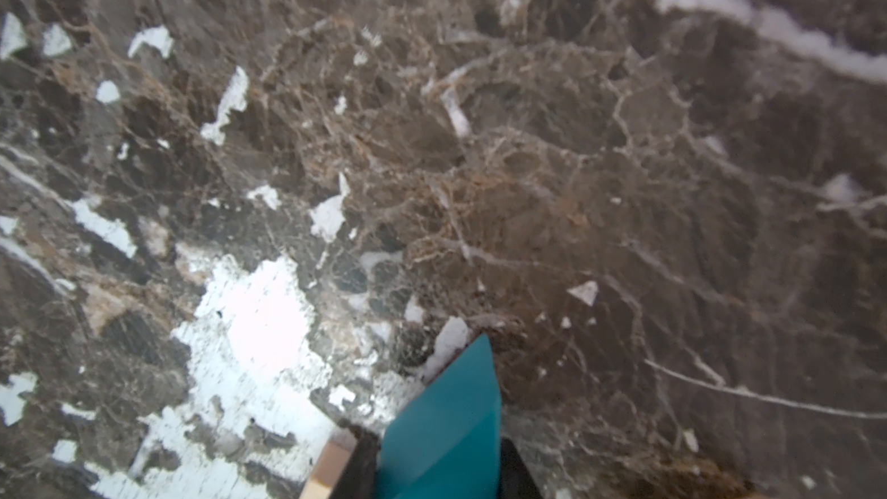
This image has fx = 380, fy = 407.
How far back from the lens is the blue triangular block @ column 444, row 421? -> The camera is 0.090 m from the blue triangular block @ column 444, row 421.
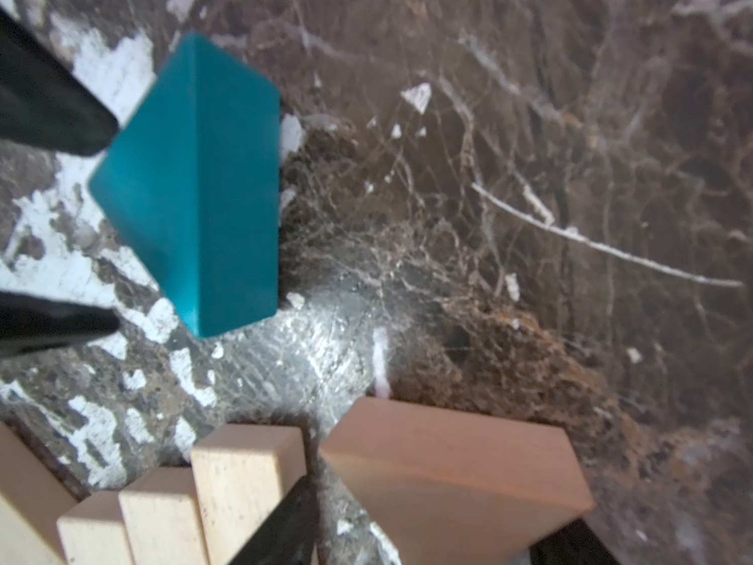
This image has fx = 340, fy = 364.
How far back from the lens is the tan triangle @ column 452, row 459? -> The camera is 0.074 m from the tan triangle @ column 452, row 459.
